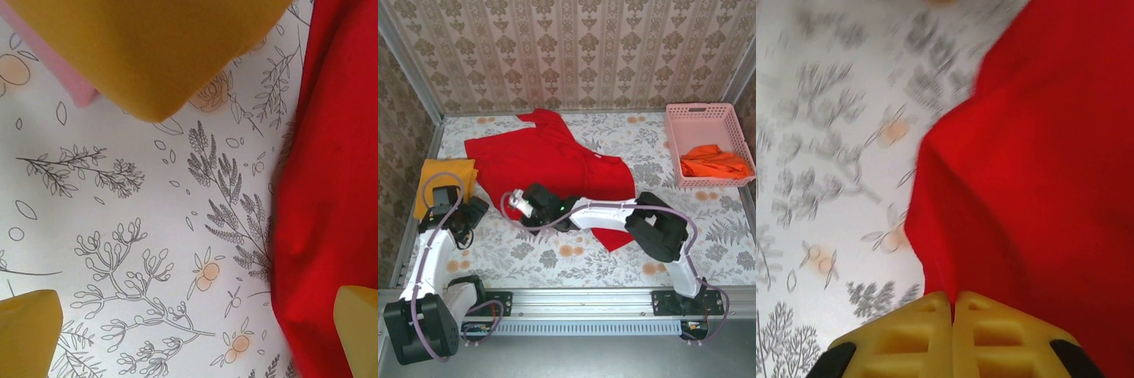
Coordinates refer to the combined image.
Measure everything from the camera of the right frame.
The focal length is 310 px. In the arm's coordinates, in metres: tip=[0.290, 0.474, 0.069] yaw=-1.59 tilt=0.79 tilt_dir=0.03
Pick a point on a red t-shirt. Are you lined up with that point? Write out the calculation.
Red t-shirt: pixel (1072, 173)
Where the gripper would land if lowered straight down: (956, 303)
Error right in the image ≈ 0.058 m
Error up in the image ≈ 0.058 m
Image right, in the arm's axes = (cos(yaw), sin(yaw)) = (cos(-1.59), sin(-1.59)) = (-0.019, -1.000)
Image up, in the arm's axes = (-sin(yaw), cos(yaw)) = (1.000, -0.019)
Move = error right × image right + error up × image up = 0.058 × (-0.019, -1.000) + 0.058 × (1.000, -0.019) = (0.057, -0.059) m
New position = tip + move = (0.290, 0.474) + (0.057, -0.059) = (0.347, 0.415) m
Distance to move = √(0.057² + (-0.059)²) = 0.082 m
Lined up (within 0.02 m)? 0.082 ≥ 0.02, so no
